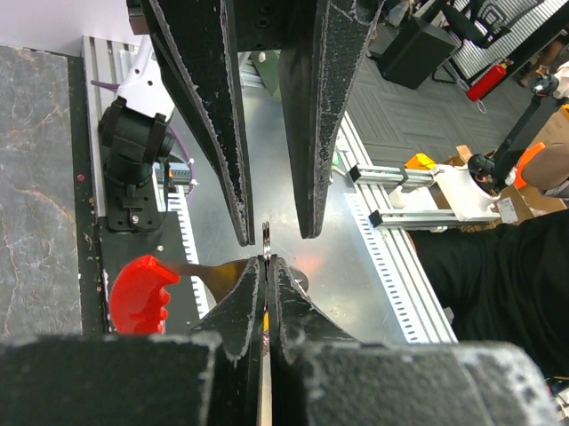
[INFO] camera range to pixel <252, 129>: 77 cm.
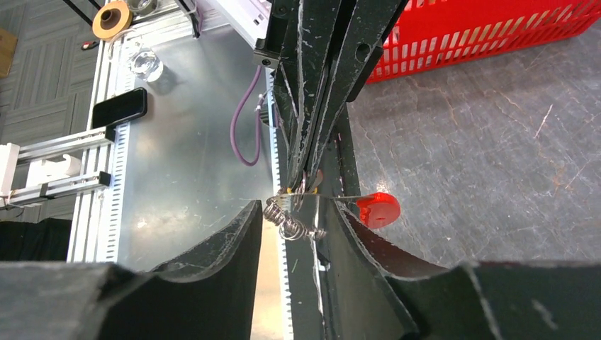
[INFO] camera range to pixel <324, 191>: 55 cm.
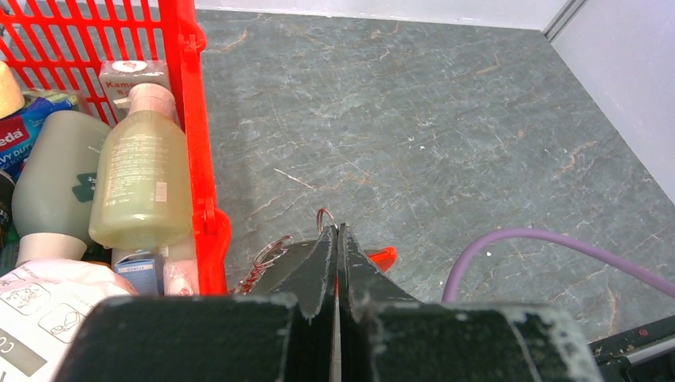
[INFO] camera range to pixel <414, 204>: 53 cm.
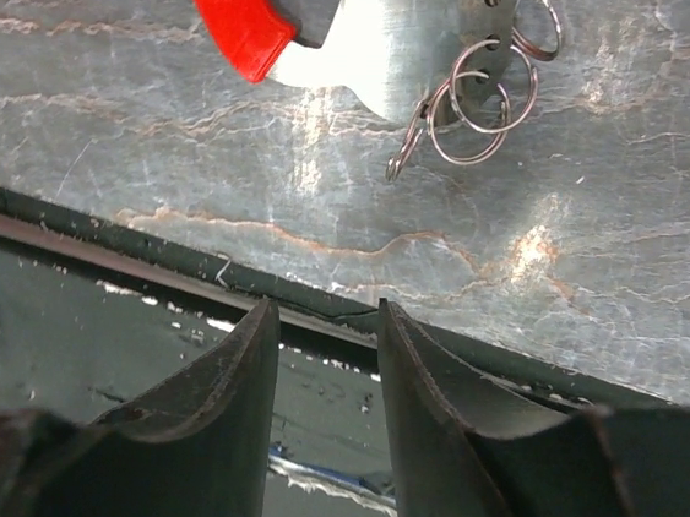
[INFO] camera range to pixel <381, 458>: 22 cm.
